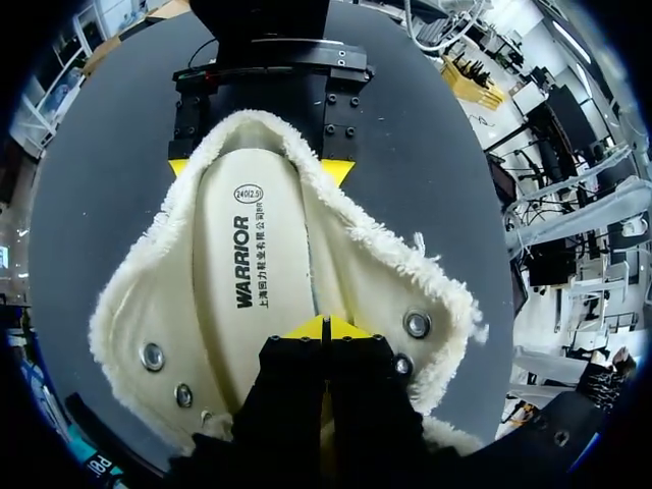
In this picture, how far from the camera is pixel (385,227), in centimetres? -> Somewhere near 15.6 cm.
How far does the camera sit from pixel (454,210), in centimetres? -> 17.6 cm from the camera.
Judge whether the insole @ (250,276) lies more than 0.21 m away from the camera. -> No
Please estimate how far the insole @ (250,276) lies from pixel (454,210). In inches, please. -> Approximately 7.1 in.
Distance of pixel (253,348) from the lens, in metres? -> It's about 0.097 m away.
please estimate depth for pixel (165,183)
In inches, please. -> About 5.0 in from the camera.
